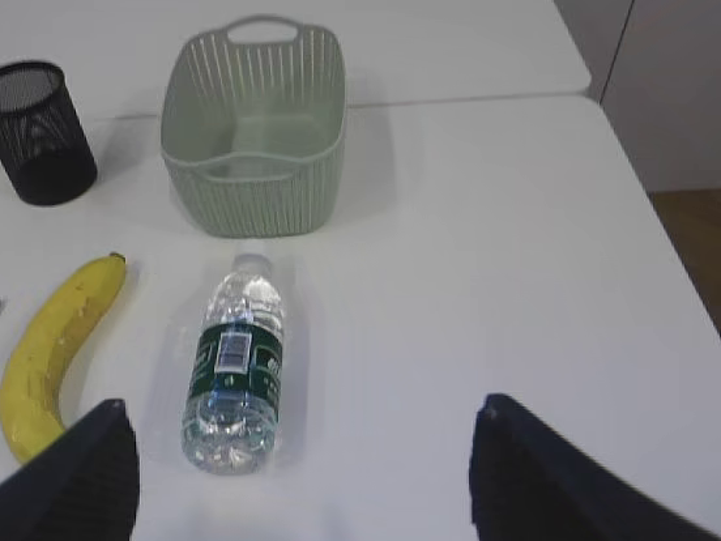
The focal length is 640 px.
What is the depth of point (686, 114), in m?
1.363
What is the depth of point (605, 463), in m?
0.412
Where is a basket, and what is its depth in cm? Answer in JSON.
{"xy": [255, 110], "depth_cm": 67.2}
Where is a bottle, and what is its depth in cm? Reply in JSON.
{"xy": [229, 426], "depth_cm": 38.9}
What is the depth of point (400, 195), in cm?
59.0
